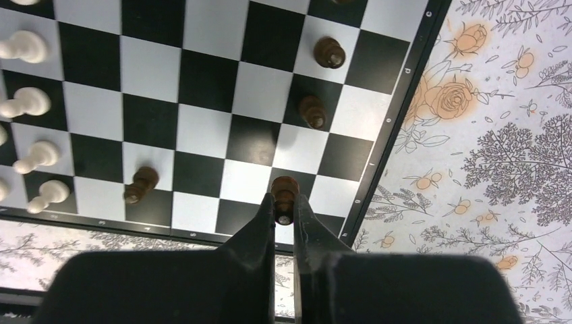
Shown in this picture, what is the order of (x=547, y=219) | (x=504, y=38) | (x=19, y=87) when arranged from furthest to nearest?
(x=547, y=219) → (x=504, y=38) → (x=19, y=87)

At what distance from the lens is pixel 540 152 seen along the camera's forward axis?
22.6cm

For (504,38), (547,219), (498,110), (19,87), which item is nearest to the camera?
(19,87)

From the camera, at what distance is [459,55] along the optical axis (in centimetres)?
18.9

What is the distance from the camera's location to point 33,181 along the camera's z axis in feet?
0.626

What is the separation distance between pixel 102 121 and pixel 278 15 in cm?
12.2

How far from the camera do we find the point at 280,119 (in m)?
0.183

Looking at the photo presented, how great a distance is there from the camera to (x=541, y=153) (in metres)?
0.227

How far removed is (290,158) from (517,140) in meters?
0.175

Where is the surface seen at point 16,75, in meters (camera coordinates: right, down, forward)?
(-0.152, -0.050, 0.161)

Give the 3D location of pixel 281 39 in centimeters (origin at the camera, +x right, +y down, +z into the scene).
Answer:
(-0.4, -7.0, 16.2)

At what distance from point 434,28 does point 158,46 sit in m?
0.156

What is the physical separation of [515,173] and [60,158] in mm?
333

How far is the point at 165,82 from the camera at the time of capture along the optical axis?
0.168 m

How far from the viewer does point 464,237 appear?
26.1cm

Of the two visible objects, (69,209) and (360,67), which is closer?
(360,67)

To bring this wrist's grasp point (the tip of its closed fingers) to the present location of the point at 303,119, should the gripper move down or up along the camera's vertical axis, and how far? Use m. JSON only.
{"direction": "up", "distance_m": 0.047}

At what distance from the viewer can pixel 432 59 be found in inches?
7.45

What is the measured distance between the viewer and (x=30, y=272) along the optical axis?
0.805 ft

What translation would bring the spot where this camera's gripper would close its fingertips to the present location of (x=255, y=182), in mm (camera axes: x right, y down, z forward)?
(-22, -6, 53)

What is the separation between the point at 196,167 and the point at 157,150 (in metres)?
0.026

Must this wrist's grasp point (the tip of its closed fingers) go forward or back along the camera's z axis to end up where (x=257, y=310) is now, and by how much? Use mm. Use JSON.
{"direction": "back", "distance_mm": 93}

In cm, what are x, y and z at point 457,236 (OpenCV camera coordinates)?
(15.1, 6.4, 25.9)

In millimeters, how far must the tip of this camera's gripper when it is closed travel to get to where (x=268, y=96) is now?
66

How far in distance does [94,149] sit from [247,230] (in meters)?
0.145

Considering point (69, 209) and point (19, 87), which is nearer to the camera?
point (19, 87)

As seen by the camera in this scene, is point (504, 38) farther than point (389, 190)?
No
